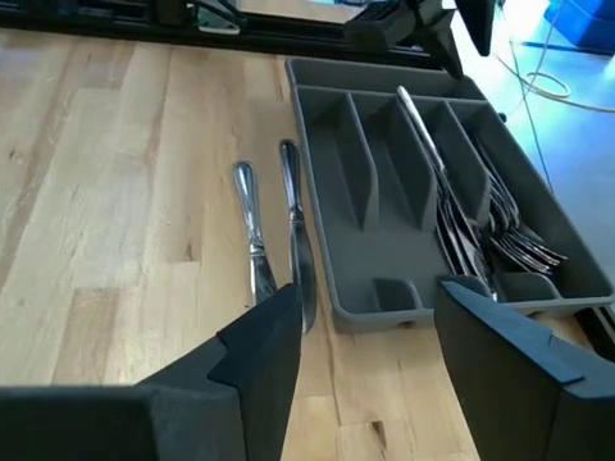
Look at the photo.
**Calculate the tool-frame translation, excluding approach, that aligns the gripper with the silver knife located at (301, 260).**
To center the silver knife located at (301, 260) on the tool axis, the gripper moves 38 millimeters left and 89 millimeters down.

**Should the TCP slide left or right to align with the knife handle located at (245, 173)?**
My answer: left.

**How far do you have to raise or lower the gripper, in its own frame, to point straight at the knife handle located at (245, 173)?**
The gripper's vertical error to the knife handle located at (245, 173), expressed in its own frame, is 32 millimeters down.

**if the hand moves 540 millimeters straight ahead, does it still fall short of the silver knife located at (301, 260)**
No

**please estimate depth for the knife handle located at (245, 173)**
The knife handle located at (245, 173) sits about 398 millimeters away.

